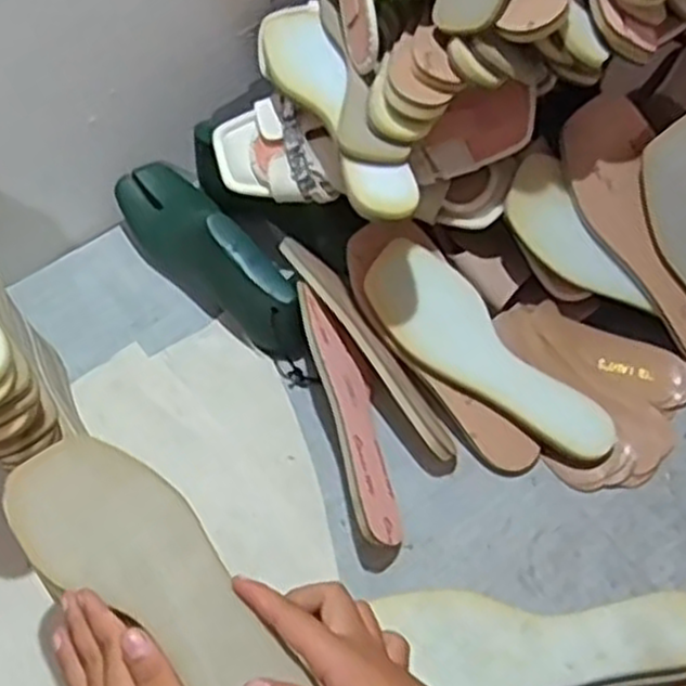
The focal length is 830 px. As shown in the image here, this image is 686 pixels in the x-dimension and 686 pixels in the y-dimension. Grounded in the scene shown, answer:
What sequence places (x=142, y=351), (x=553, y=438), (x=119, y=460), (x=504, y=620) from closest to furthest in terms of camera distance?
(x=119, y=460) → (x=504, y=620) → (x=553, y=438) → (x=142, y=351)

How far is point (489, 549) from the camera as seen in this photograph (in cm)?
63.0

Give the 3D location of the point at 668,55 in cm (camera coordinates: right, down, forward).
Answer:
(28.2, -25.0, 73.6)

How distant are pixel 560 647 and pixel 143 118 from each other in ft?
1.831

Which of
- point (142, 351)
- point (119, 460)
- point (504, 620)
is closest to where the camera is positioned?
point (119, 460)

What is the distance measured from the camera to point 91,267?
0.785 meters

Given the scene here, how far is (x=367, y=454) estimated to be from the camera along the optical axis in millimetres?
636

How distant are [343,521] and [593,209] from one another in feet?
1.060

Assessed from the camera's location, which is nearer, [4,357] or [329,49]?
[4,357]

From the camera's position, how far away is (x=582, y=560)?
63.0 centimetres

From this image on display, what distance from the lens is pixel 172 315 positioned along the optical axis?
760 millimetres

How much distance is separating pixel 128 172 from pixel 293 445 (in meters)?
0.314

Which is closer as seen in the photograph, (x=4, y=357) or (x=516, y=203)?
(x=4, y=357)

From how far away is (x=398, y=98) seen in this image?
0.615 metres

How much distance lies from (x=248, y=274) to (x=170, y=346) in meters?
0.108

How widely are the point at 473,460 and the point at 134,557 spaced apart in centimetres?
31.0

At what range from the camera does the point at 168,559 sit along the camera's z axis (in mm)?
457

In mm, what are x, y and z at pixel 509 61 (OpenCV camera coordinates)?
(118, -200, 597)

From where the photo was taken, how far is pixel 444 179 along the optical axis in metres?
0.687

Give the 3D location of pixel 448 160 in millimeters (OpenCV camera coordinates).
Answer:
(85, -148, 679)

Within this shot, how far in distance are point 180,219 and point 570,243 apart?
0.355m

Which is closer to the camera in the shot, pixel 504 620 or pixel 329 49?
pixel 504 620

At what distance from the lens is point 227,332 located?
29.39 inches
